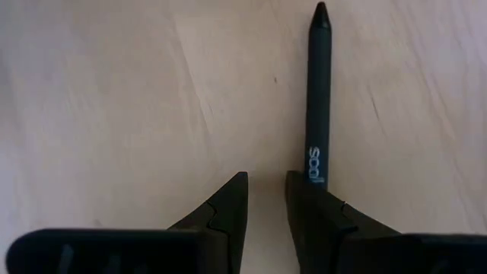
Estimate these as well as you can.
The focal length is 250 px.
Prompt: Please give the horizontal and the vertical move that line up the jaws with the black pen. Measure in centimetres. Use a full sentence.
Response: To aim the arm at the black pen, jog it 2.1 centimeters to the right and 3.9 centimeters up.

